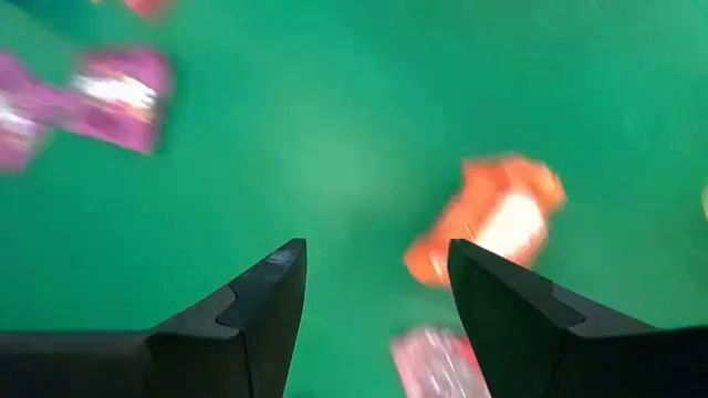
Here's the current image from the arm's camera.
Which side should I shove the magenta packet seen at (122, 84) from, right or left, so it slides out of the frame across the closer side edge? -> Right
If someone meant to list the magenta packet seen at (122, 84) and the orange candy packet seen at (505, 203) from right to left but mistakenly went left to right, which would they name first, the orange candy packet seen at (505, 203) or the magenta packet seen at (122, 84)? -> The magenta packet
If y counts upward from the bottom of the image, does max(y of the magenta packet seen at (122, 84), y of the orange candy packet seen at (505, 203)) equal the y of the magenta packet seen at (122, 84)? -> Yes
